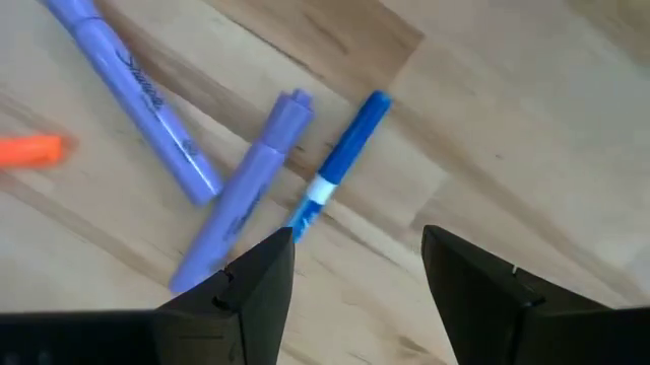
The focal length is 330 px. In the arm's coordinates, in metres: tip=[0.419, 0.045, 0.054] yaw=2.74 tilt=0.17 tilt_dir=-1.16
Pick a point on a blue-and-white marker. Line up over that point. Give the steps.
Blue-and-white marker: at (339, 161)
Where the gripper would land: (367, 189)
Gap right in the image ~ -0.014 m
Gap up in the image ~ 0.016 m
Image right, in the arm's axes = (cos(yaw), sin(yaw)) = (cos(2.74), sin(2.74)) = (-0.920, 0.391)
Image up, in the arm's axes = (-sin(yaw), cos(yaw)) = (-0.391, -0.920)
Move = gap right * image right + gap up * image up = -0.014 * (-0.920, 0.391) + 0.016 * (-0.391, -0.920) = (0.007, -0.020) m
Target = tip + move = (0.419, 0.045) + (0.007, -0.020) = (0.426, 0.025) m
Distance to move = sqrt(0.007**2 + (-0.020)**2) = 0.021 m
Lined up before the move (within 0.02 m)? 0.021 >= 0.02, so no
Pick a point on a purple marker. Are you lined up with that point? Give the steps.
Purple marker: at (107, 54)
Where the gripper would land: (367, 189)
Gap right in the image ~ -0.117 m
Gap up in the image ~ 0.064 m
Image right, in the arm's axes = (cos(yaw), sin(yaw)) = (cos(2.74), sin(2.74)) = (-0.920, 0.391)
Image up, in the arm's axes = (-sin(yaw), cos(yaw)) = (-0.391, -0.920)
Move = gap right * image right + gap up * image up = -0.117 * (-0.920, 0.391) + 0.064 * (-0.391, -0.920) = (0.083, -0.105) m
Target = tip + move = (0.419, 0.045) + (0.083, -0.105) = (0.502, -0.060) m
Distance to move = sqrt(0.083**2 + (-0.105)**2) = 0.134 m
Lined up (within 0.02 m)? 0.134 >= 0.02, so no
